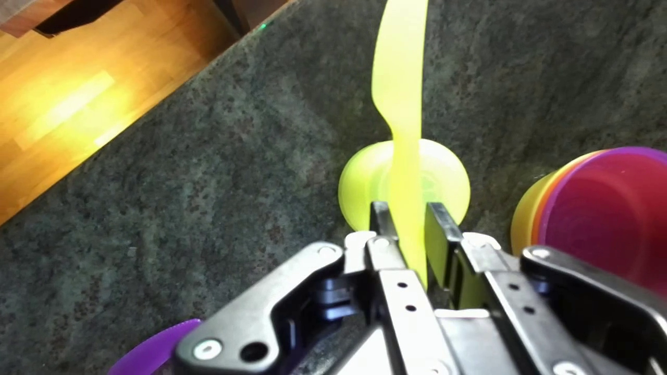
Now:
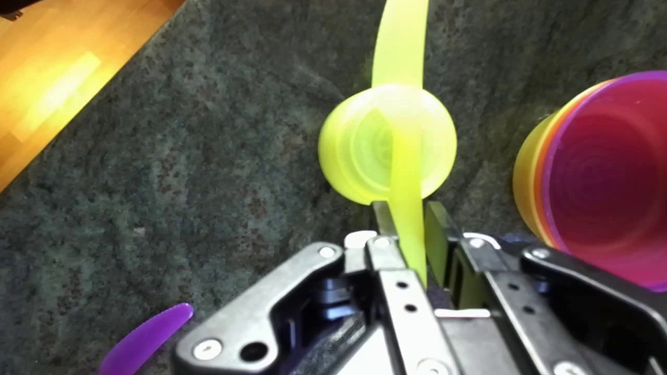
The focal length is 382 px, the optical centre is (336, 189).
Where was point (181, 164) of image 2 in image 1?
[210, 187]
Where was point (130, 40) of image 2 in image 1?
[146, 64]
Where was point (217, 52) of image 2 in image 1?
[256, 91]
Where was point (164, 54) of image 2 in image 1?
[209, 88]
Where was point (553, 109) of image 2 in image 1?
[549, 170]
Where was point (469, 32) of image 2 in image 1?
[479, 96]
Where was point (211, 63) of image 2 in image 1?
[250, 100]
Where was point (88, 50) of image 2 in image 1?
[103, 69]
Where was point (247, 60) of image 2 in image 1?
[282, 101]
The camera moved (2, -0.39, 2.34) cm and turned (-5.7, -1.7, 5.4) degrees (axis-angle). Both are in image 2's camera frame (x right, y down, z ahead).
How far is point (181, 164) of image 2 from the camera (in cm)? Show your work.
Same point in image 1: (210, 187)
Lens distortion: small
With the camera's turn undone = (210, 187) rotated by (5.7, 1.7, -5.4) degrees = (221, 160)
Parallax in x = 221 − 181 = 40 px
Pixels from centre = 221 − 336 = -115 px
Depth = (focal length × move right − pixels from centre × move ahead) / parallax = (382 × 2 − (-115) × 2.34) / 40 = (764 − (-269.1)) / 40 = 1033.1 / 40 = 25.8 cm
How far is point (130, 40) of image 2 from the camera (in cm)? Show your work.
Same point in image 1: (146, 64)
Lens distortion: small
With the camera's turn undone = (146, 64) rotated by (5.7, 1.7, -5.4) degrees = (141, 41)
Parallax in x = 141 − 130 = 11 px
Pixels from centre = 141 − 336 = -195 px
Depth = (focal length × move right − pixels from centre × move ahead) / parallax = (382 × 2 − (-195) × 2.34) / 11 = (764 − (-456.3)) / 11 = 1220.3 / 11 = 110.9 cm
